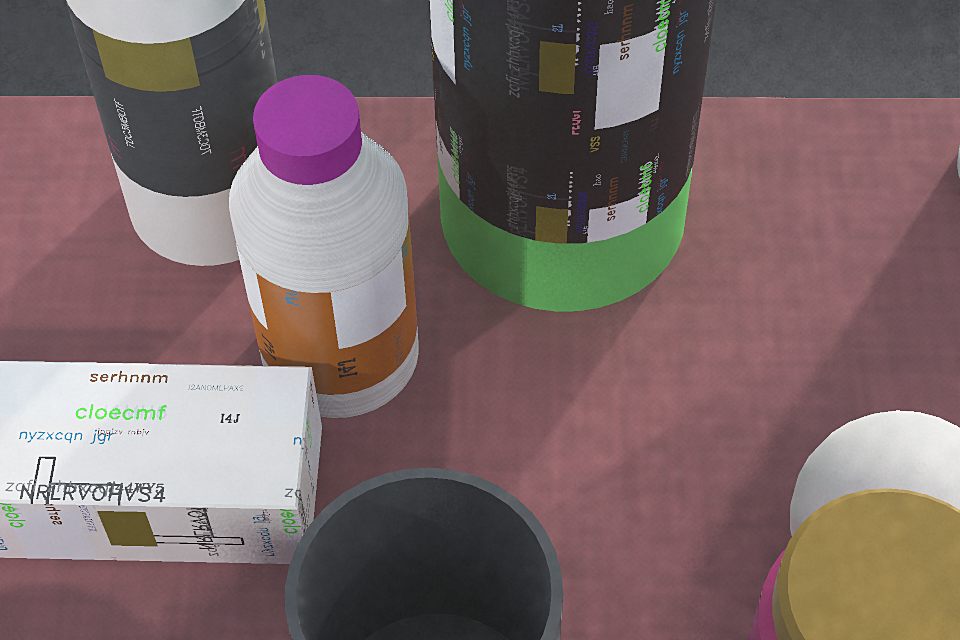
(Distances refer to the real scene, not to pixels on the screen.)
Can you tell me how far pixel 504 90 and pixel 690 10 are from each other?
5.9cm

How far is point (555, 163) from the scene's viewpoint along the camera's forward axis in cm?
54.5

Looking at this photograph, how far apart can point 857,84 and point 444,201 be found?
1.06 meters

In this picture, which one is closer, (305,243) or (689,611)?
(305,243)

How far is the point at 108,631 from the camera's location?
1.800 ft

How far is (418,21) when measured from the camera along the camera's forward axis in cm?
164.2

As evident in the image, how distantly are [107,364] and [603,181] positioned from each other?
0.544 ft

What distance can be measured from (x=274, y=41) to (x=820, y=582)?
4.214 ft

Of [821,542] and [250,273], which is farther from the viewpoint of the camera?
[250,273]

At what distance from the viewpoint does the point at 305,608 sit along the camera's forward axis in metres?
0.47

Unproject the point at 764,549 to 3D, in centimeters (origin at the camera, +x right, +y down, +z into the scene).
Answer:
(9.0, 7.3, 56.1)

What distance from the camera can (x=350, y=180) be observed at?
51.1cm

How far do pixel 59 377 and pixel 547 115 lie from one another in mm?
173

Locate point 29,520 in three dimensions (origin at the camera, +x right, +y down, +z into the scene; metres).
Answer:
(-0.137, 0.061, 0.540)

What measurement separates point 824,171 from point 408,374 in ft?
0.57

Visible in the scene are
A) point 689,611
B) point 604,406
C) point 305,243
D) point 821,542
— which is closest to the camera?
point 821,542

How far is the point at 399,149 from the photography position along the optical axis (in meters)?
0.65

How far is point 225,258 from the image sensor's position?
62.3 cm

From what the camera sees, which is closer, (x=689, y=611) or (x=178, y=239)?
(x=689, y=611)

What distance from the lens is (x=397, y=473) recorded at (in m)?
0.47

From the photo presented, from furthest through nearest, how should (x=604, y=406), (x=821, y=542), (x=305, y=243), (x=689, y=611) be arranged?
1. (x=604, y=406)
2. (x=689, y=611)
3. (x=305, y=243)
4. (x=821, y=542)

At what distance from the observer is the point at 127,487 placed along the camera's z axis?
1.746ft

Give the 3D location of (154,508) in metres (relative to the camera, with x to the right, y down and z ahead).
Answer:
(-0.098, 0.056, 0.530)
